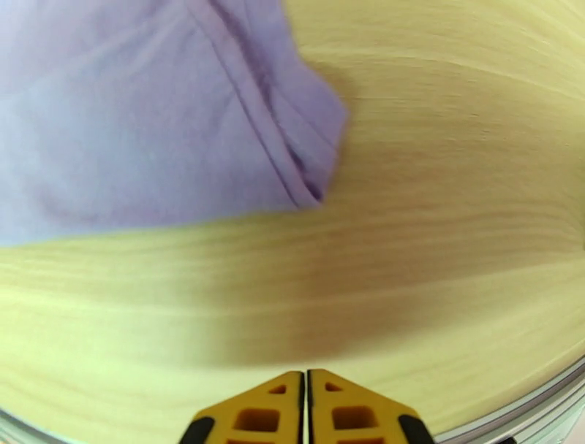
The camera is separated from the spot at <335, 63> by 95 millimeters.
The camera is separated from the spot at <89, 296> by 100 millimeters.
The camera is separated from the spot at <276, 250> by 106 millimeters.
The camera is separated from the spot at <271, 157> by 99 millimeters.
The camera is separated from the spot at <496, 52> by 100 millimeters.
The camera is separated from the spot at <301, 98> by 96 millimeters.
